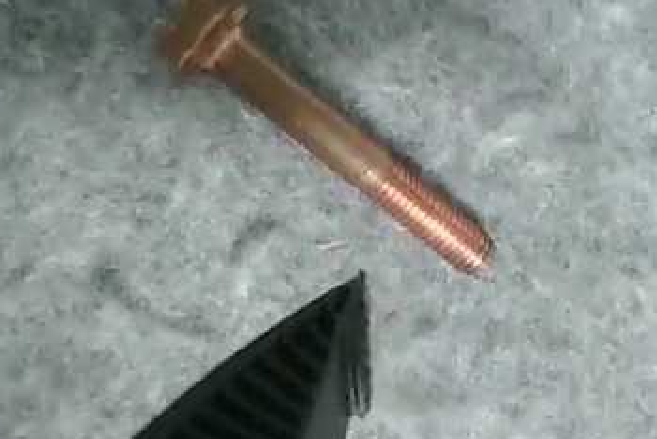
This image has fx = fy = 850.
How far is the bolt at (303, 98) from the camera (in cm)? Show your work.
Real size ≈ 7.6 cm
Endpoints: (175, 7), (486, 229)
Apparent size = √((486 - 175)² + (229 - 7)²) = 382 px
Depth = focal length × real size / apparent size = 850 × 7.6 / 382 = 16.9 cm
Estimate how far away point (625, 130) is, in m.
0.182
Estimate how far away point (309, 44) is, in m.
0.171
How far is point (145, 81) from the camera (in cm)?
16.6
